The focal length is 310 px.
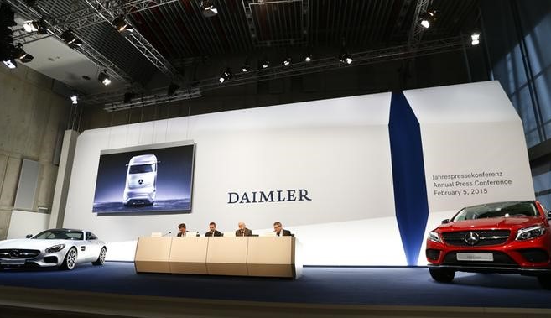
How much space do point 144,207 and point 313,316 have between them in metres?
8.39

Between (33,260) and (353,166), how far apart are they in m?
7.17

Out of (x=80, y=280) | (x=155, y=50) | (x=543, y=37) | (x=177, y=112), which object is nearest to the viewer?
(x=80, y=280)

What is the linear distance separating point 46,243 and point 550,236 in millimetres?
8182

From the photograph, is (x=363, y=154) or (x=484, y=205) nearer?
(x=484, y=205)

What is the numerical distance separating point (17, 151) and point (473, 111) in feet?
46.2

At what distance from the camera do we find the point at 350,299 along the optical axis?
293 centimetres

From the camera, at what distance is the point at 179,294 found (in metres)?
3.14

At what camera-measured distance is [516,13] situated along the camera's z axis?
8.74 meters

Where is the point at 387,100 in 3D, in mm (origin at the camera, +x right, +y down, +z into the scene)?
(3087, -1608, 8469)

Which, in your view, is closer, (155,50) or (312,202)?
(312,202)

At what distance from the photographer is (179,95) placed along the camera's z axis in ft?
36.8

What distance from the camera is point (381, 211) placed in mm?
7569

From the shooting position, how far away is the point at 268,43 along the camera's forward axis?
11.0 meters

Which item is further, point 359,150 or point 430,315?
point 359,150

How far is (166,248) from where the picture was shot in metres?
5.79

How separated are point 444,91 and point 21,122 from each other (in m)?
13.6

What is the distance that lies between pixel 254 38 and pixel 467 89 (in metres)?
6.73

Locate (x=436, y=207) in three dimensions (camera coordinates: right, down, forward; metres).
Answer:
(3.82, 1.15, 7.28)

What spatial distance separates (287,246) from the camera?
5.12 m

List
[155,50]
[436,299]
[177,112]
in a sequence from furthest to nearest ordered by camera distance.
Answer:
[177,112] > [155,50] > [436,299]

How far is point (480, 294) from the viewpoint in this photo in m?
3.17

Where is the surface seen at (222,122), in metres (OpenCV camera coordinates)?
(-1.64, -1.12, 9.61)
